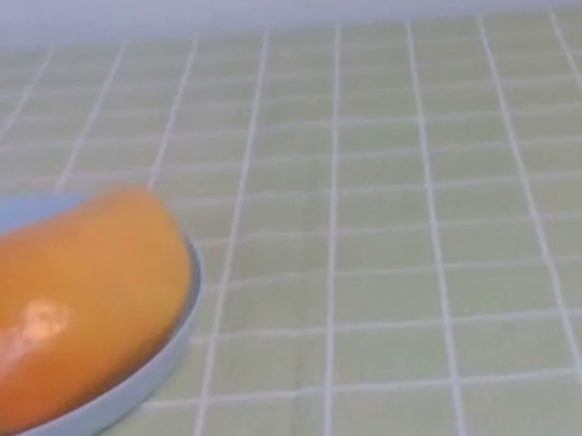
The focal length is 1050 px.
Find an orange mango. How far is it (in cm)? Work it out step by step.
Position in the image: (58, 311)
Edges: (15, 230), (97, 394)
Apparent span = √((97 − 15)² + (394 − 230)²) = 183 px
Actual span ≈ 7.1 cm
Distance = focal length × actual span ÷ apparent span = 1050 × 7.1 ÷ 183 = 40.7 cm
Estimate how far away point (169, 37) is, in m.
0.744
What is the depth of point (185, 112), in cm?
63.5
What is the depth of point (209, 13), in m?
0.738
